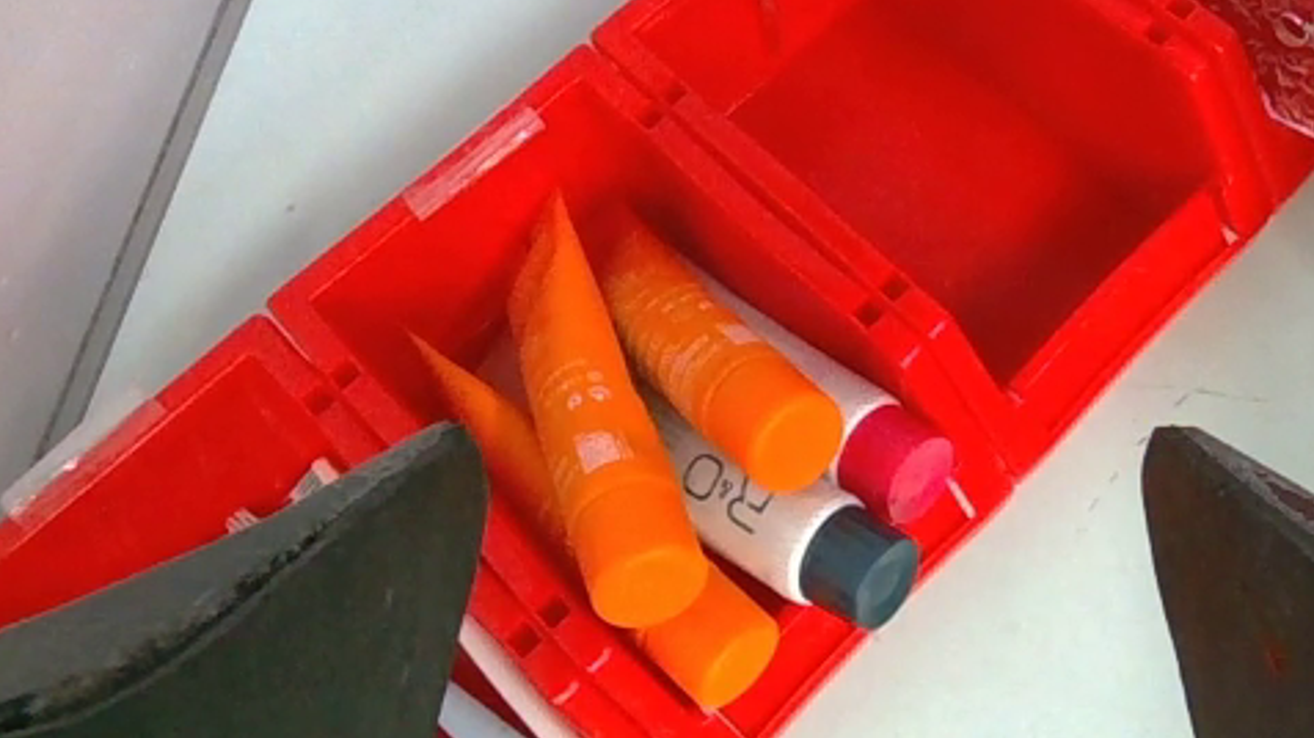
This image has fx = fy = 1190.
How wide do my fingers need to spread to hold the orange toothpaste tube located at (736, 389) (cm)?
=> 2.8
Can you tell how far the orange toothpaste tube located at (736, 389) is from the camera (cm)?
=> 30.5
